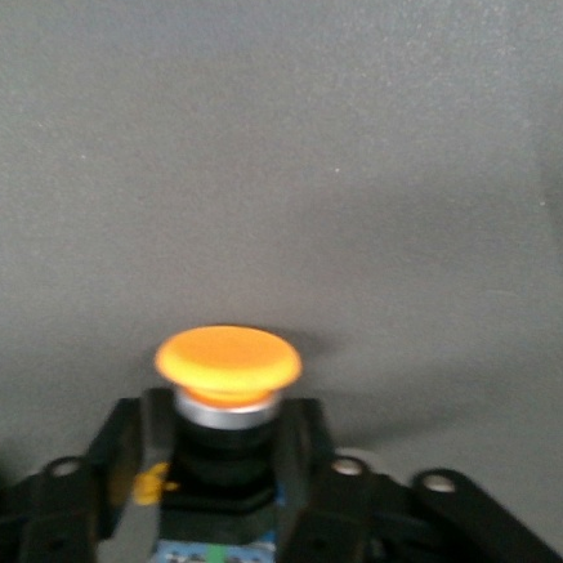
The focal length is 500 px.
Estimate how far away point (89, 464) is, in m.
0.122
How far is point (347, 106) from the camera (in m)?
0.151
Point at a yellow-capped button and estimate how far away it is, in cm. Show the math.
Pixel: (228, 366)
Edges: (157, 367), (300, 367)
Size in pixels = 300 - 157 = 143 px
True size ~ 3.9 cm
Depth = focal length * true size / size in pixels = 500 * 3.9 / 143 = 13.6 cm
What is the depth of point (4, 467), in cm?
16.5
